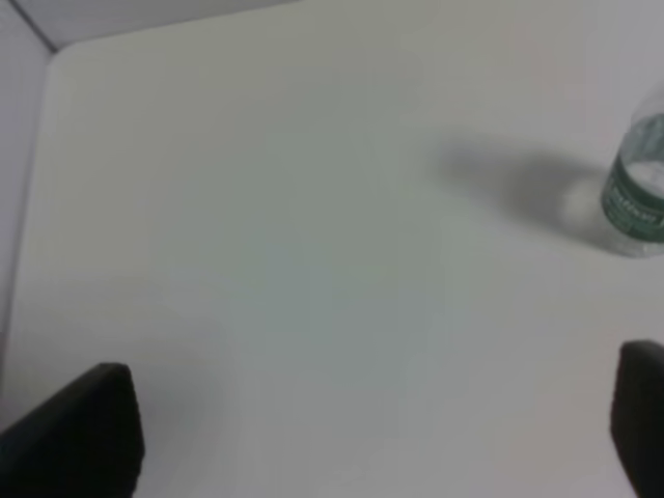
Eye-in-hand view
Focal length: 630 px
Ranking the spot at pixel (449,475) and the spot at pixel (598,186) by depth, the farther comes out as the spot at pixel (598,186).
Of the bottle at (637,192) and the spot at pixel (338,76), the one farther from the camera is the spot at pixel (338,76).
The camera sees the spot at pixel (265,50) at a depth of 51.6 cm.
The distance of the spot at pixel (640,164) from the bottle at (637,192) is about 1.6 cm.
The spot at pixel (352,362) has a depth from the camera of 37.2 cm.
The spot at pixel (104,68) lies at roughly 54.2 cm from the camera.
